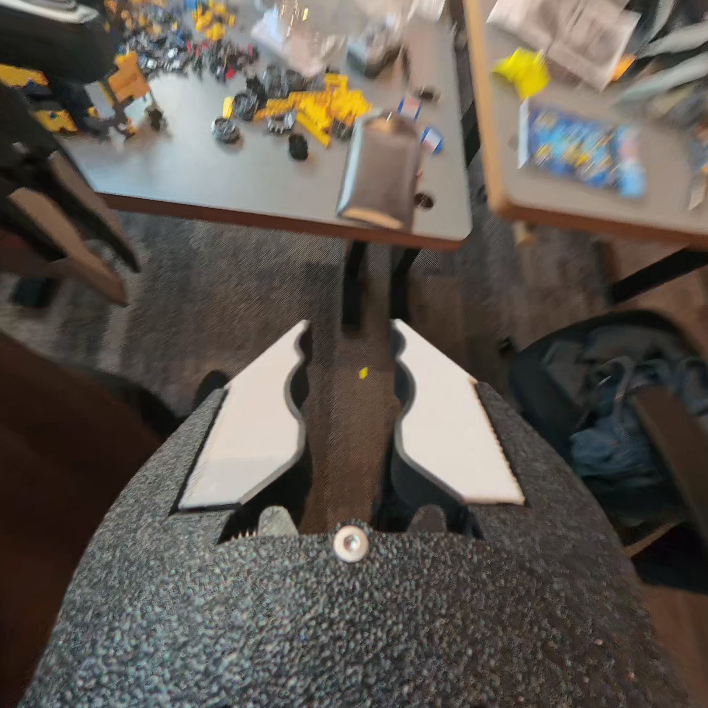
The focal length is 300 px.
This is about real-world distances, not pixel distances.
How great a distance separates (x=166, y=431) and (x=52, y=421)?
0.369 m

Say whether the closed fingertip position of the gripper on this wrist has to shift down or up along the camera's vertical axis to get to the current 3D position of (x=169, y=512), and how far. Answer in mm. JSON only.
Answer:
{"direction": "down", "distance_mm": 46}

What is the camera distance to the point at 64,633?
4.5 cm

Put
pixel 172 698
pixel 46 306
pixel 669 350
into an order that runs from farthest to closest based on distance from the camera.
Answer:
pixel 46 306 → pixel 669 350 → pixel 172 698

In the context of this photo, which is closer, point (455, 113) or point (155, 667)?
point (155, 667)

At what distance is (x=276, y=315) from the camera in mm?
1089

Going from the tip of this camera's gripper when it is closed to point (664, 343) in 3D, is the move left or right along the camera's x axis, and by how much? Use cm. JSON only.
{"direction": "right", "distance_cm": 62.9}

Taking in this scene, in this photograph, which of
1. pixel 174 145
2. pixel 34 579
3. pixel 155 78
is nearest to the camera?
pixel 34 579

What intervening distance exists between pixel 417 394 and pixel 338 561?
0.053 meters

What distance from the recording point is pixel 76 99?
0.372 m

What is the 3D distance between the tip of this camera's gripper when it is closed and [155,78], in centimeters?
58.2

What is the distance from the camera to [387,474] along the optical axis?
0.954 m

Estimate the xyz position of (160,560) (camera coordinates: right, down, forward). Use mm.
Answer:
(-34, 37, 53)

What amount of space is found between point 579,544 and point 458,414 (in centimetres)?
3.6

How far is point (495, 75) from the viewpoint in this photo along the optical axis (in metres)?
0.454

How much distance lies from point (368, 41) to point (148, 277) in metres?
0.966

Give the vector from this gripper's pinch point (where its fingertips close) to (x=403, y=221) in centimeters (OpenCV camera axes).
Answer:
(7.4, -18.5, 29.3)

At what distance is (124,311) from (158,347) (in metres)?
0.174

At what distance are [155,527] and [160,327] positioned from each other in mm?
1141

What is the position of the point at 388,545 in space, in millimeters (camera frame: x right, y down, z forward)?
(6, 33, 51)

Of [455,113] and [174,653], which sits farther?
[455,113]

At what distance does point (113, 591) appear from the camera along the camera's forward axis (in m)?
0.049

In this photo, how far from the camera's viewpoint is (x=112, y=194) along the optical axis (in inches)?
15.25

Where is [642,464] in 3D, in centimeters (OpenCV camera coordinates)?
(50.6, 19.4, 52.1)

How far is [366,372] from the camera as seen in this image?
3.565 ft

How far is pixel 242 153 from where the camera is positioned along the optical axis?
43.7 cm

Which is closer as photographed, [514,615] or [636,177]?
[514,615]
